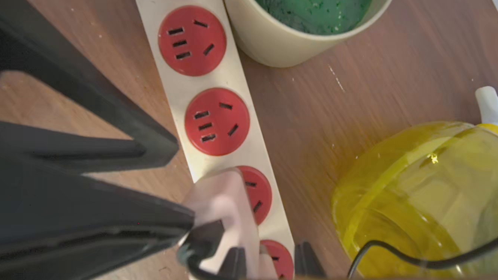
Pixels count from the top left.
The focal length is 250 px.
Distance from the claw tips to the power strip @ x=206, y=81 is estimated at 9 centimeters.
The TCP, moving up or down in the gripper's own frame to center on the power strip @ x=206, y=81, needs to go 4 centimeters up.
